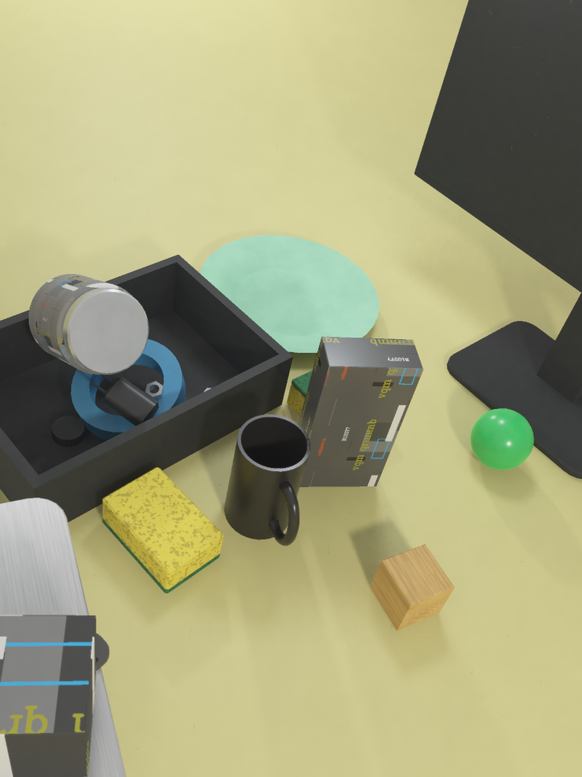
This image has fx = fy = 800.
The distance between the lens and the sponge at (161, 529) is 715 millimetres.
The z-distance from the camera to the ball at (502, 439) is 838 millimetres.
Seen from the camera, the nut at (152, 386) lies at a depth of 805 millimetres.
